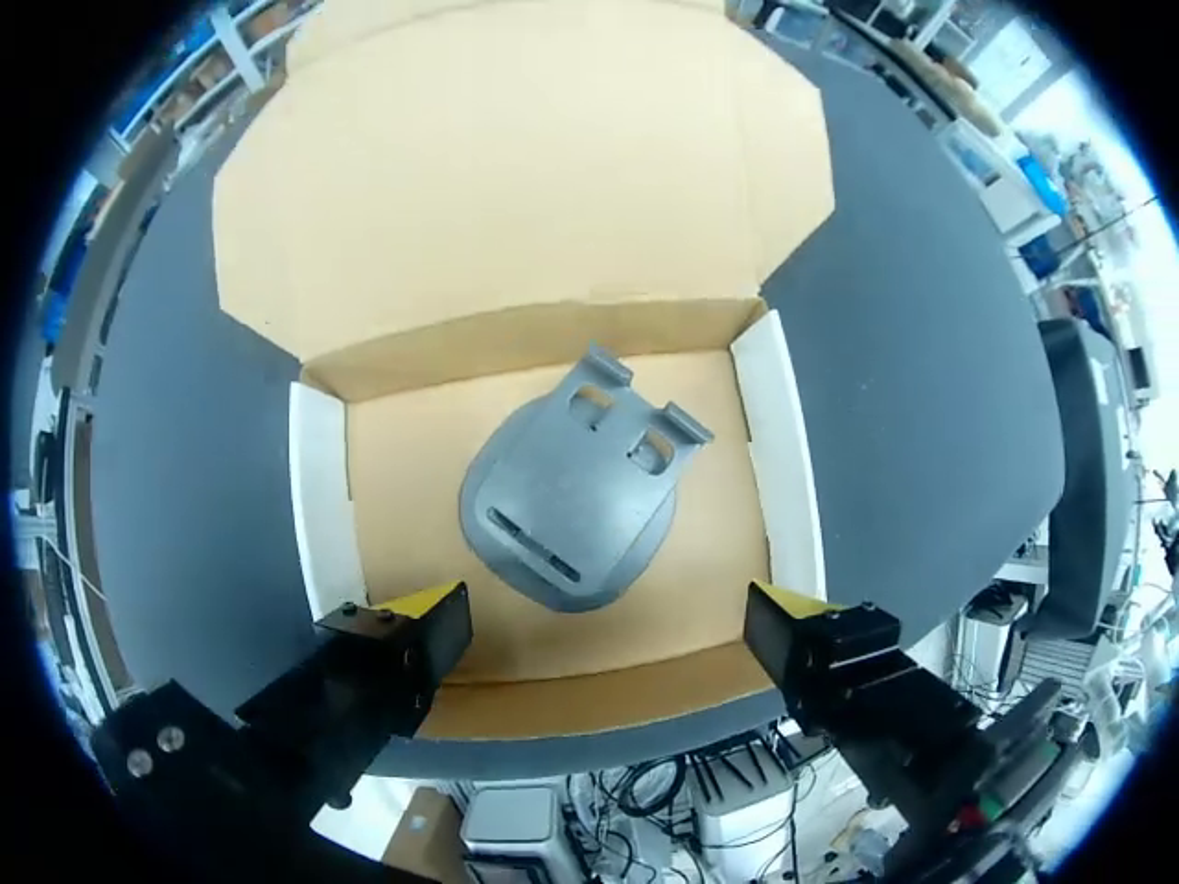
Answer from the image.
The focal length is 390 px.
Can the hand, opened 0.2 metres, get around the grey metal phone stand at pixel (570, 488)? yes
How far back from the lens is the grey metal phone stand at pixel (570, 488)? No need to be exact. 15 centimetres
